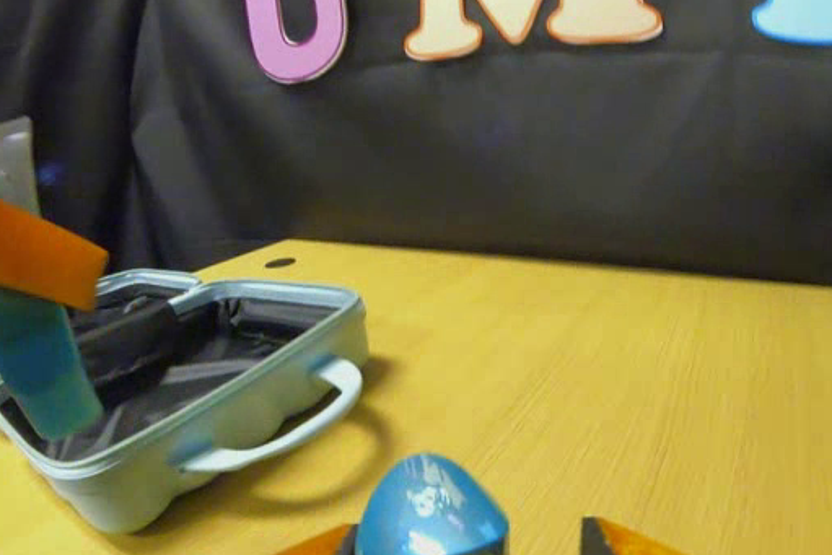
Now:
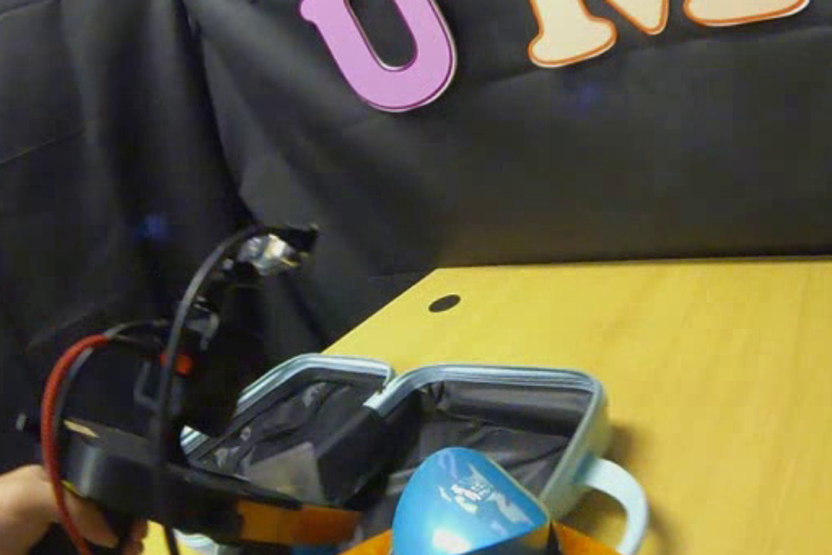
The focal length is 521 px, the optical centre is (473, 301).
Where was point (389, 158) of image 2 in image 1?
[268, 125]
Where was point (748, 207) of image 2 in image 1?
[565, 207]
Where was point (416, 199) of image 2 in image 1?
[278, 165]
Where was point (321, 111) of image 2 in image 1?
[223, 72]
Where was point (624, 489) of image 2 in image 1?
[347, 383]
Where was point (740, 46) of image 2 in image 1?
[588, 62]
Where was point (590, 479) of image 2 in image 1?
[323, 372]
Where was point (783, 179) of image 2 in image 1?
[602, 185]
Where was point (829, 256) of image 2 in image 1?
[638, 263]
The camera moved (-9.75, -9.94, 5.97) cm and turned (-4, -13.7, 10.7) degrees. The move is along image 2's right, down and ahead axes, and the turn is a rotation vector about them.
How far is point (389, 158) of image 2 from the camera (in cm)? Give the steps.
In image 1: (268, 125)
Lens distortion: too large to triangulate
Depth by eye ≈ 85.8 cm
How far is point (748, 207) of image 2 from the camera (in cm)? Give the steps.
In image 1: (565, 207)
Lens distortion: too large to triangulate
Depth by eye ≈ 60.6 cm
